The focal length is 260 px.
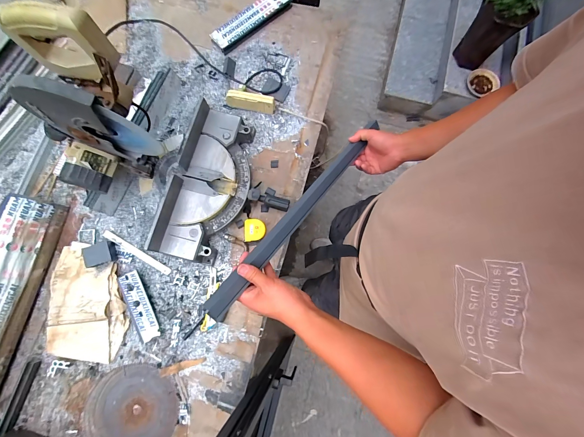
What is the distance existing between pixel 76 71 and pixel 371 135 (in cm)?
63.6

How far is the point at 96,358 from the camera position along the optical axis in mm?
765

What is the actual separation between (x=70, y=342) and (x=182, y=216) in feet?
1.649

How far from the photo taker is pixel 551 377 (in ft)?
0.511

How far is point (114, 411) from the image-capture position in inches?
28.85

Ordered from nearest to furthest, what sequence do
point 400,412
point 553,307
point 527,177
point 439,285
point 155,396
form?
point 553,307
point 527,177
point 439,285
point 400,412
point 155,396

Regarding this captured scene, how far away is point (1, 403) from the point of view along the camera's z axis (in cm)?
72.3

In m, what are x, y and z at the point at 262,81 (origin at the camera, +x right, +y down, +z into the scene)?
(-0.106, -0.490, 0.910)

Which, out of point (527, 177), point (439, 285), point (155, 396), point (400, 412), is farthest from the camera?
point (155, 396)

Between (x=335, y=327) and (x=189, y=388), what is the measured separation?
59.1cm

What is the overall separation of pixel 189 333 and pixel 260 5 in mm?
1162

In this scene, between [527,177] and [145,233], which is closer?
[527,177]

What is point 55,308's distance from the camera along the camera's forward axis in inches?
30.12

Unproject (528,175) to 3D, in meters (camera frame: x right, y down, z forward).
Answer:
(0.198, -0.036, 0.214)

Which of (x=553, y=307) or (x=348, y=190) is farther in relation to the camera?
(x=348, y=190)

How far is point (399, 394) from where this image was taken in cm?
33.5

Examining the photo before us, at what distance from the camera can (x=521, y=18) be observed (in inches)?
48.87

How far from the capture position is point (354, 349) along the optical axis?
15.19 inches

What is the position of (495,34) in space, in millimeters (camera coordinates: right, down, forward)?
(1054, -954, 1322)

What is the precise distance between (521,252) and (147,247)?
2.462 feet

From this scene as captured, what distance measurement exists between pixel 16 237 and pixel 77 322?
0.967 ft

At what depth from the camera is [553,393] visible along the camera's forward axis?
5.99 inches

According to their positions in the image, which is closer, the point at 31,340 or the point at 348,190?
the point at 31,340
